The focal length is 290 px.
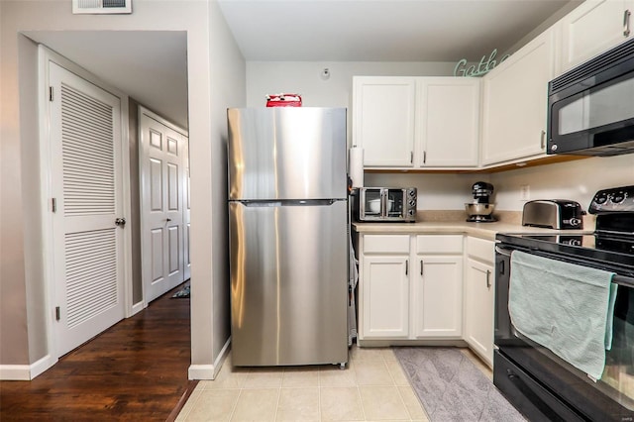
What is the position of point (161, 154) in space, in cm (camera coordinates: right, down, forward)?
(-182, -67, 338)

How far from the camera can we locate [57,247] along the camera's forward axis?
6.46 ft

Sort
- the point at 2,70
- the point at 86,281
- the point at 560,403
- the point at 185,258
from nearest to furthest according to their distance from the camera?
the point at 560,403 < the point at 2,70 < the point at 86,281 < the point at 185,258

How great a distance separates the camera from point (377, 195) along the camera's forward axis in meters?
2.26

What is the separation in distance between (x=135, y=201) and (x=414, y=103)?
2737 millimetres

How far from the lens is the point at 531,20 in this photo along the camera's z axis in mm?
2053

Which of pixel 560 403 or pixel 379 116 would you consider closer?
pixel 560 403

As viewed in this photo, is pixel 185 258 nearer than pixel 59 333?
No

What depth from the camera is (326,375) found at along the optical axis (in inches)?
71.7

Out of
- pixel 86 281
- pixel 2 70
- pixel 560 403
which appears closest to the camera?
pixel 560 403

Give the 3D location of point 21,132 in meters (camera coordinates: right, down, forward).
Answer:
(-1.78, -0.48, 1.74)

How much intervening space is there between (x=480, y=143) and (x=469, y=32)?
2.76ft

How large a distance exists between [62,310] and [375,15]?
300cm

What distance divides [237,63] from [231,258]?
1631 mm

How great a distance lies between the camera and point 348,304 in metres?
1.96

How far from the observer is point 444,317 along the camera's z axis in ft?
6.78

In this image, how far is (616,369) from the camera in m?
1.00

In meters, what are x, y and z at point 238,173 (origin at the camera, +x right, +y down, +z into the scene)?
(-0.49, -0.23, 1.79)

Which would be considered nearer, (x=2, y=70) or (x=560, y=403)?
(x=560, y=403)

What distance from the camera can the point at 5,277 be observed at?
5.75 feet

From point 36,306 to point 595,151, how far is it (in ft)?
10.9

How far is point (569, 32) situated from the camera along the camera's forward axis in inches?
60.3

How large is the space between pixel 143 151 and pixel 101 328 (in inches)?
66.4
